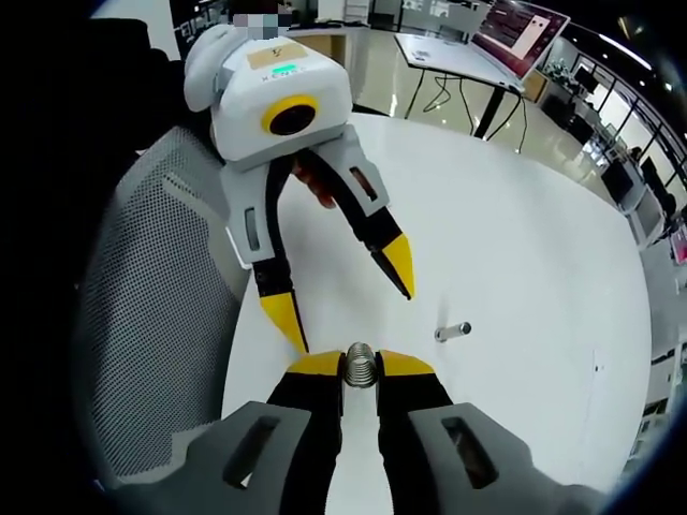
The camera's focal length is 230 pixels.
The point at (x=347, y=415) is farther from the camera than the spring seen at (x=361, y=365) by 3.3in.
The camera's distance to the point at (x=513, y=353) comes out to 8.4in.
The additional distance from the camera to the point at (x=452, y=178), beyond the point at (x=340, y=356), is 9.3in.
The camera sees the point at (x=410, y=268) at a depth of 6.5in.
Between the point at (x=395, y=202) and the spring seen at (x=361, y=365), the distance is 9.6in.
From the lens, the point at (x=546, y=285) is about 10.1in away.
